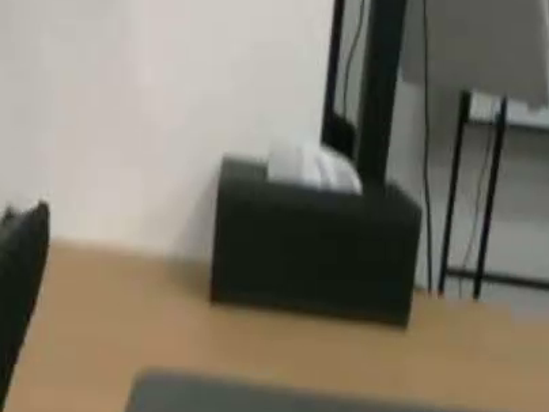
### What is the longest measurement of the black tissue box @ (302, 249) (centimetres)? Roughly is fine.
20 centimetres

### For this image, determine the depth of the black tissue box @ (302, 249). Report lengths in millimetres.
651 millimetres

